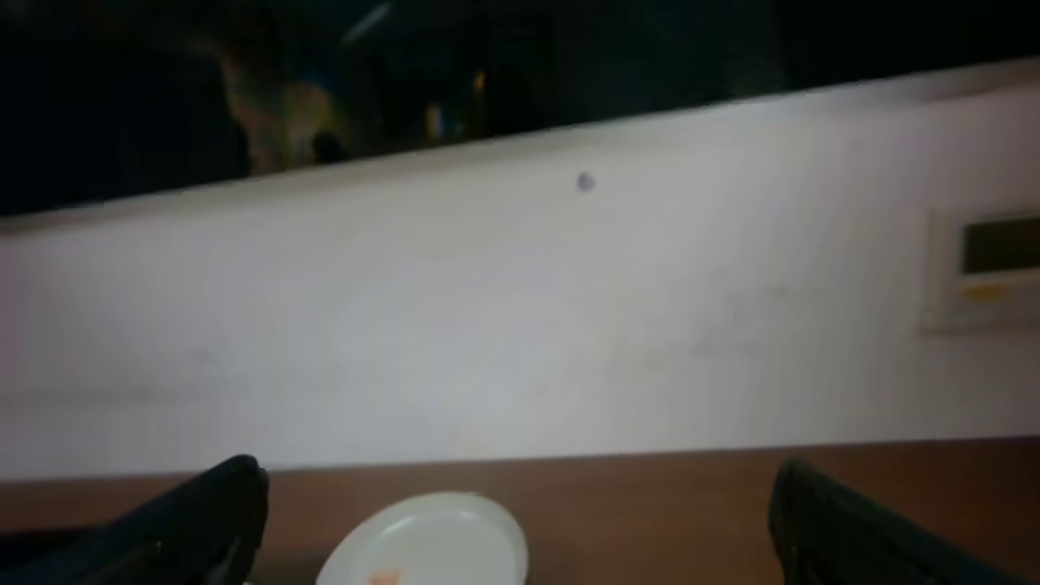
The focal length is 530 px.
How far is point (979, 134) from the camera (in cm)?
48.9
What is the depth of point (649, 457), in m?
0.621
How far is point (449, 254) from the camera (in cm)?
60.7
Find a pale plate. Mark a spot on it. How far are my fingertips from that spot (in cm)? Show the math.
Where the fingertips would meet: pixel (514, 484), depth ≈ 9.5 cm
Pale plate: pixel (442, 538), depth ≈ 50.8 cm
Forward = object depth − fingertip depth = 50.8 − 9.5 = 41.3 cm
Right of the fingertips ≈ -7.0 cm
Down from the fingertips ≈ 20.5 cm
Total distance = √(forward² + right² + down²) = √(41.3² + (-7.0)² + 20.5²) = 46.6 cm
